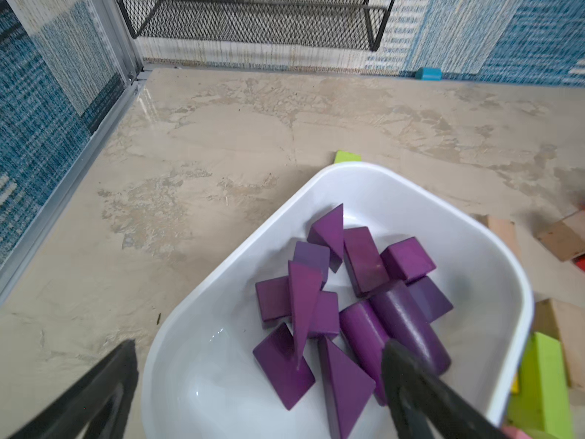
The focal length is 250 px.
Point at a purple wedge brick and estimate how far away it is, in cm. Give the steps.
Position in the image: (290, 377)
Edge pixels: (267, 336), (303, 395)
Size in the image = √((303 - 267)² + (395 - 336)²) = 69 px
True size ≈ 5.1 cm
Depth = focal length × true size / size in the image = 250 × 5.1 / 69 = 18.5 cm
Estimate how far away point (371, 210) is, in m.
0.241
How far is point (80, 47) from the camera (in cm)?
37.6
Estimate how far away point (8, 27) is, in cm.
28.2
